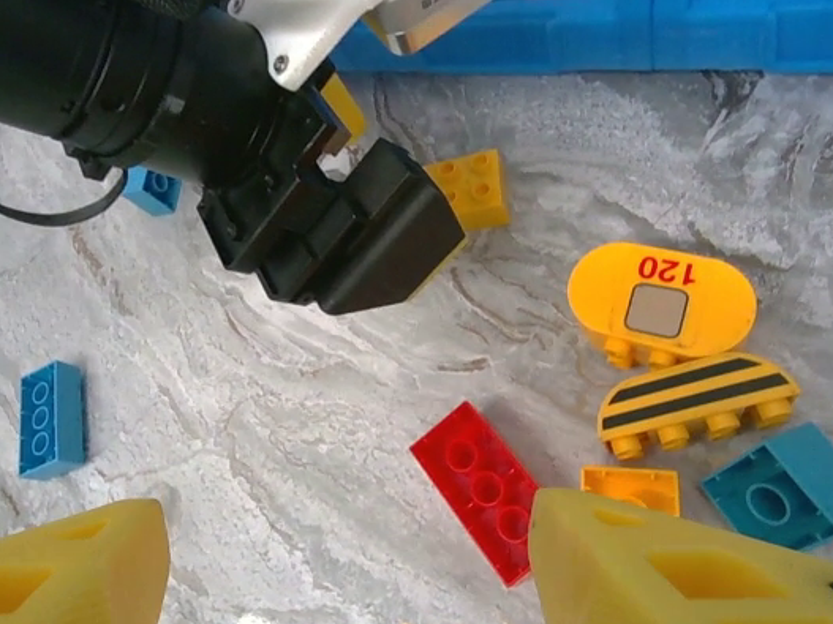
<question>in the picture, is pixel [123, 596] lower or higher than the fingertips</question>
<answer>lower</answer>
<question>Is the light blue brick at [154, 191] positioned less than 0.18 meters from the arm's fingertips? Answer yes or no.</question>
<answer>no</answer>
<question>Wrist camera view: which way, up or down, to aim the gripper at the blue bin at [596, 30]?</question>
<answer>up</answer>
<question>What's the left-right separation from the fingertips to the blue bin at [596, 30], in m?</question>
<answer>0.108 meters to the right</answer>
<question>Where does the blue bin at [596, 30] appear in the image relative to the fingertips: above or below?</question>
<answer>above</answer>
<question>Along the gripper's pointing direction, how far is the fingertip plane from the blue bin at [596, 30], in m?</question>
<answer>~0.212 meters</answer>
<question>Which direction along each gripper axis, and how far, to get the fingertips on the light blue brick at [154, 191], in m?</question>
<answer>0.121 meters to the left; 0.042 meters down; 0.321 meters forward</answer>
